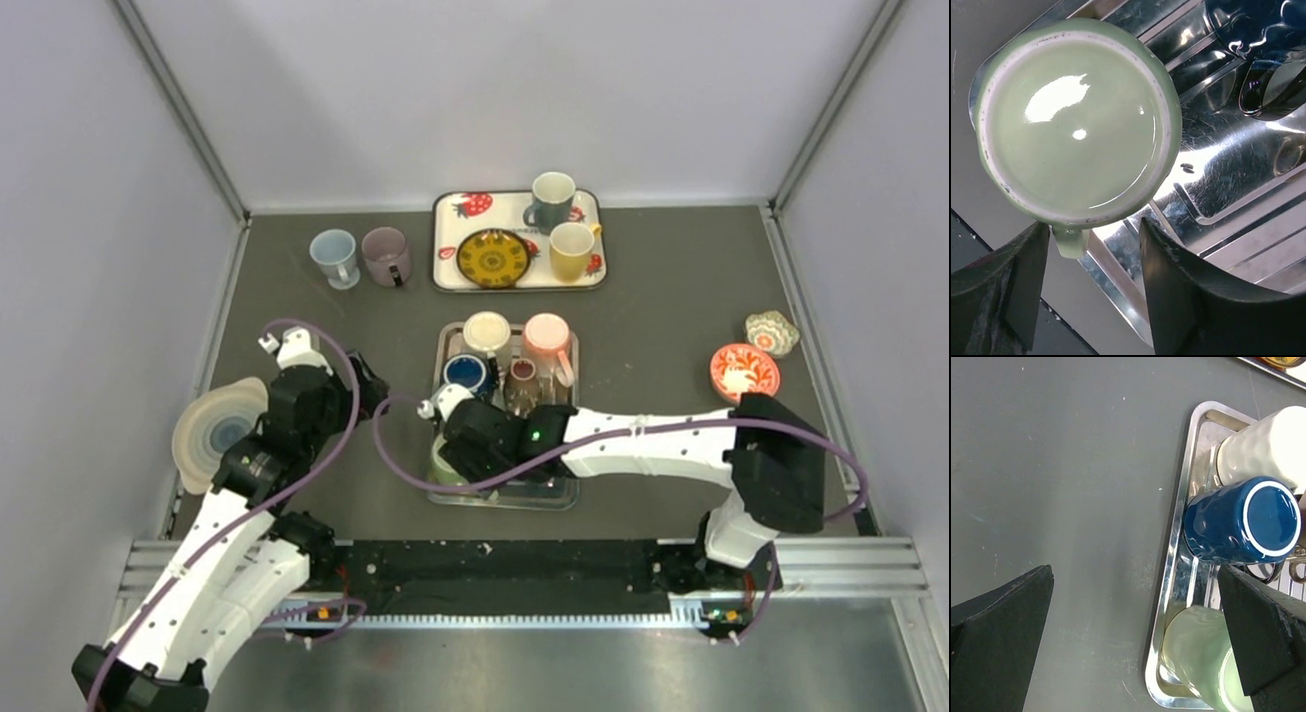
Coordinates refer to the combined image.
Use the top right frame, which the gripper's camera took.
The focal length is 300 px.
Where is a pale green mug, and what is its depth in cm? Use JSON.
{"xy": [1078, 122], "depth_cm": 11.0}
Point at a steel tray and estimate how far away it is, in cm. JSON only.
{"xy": [1224, 191], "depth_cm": 21.0}
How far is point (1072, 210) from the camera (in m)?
0.12
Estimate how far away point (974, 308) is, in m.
0.06
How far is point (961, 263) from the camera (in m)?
0.23
